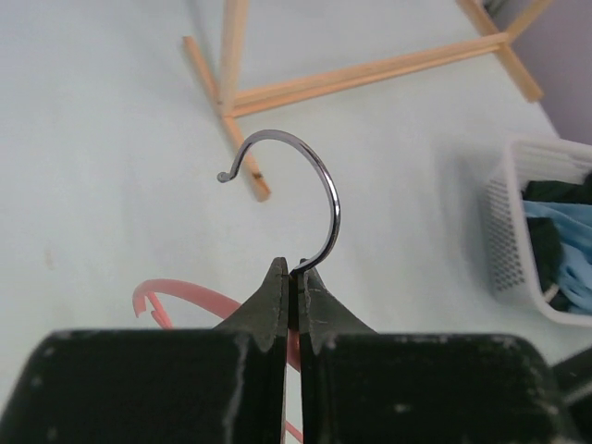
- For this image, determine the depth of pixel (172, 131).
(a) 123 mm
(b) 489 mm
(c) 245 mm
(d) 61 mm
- (b)
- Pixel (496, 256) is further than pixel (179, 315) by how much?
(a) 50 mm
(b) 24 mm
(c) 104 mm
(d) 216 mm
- (c)
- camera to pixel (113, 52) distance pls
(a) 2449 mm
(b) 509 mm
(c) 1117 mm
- (b)
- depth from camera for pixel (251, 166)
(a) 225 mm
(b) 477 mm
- (b)
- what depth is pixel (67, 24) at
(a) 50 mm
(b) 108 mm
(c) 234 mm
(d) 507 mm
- (d)
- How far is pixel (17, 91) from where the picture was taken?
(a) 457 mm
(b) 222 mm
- (a)
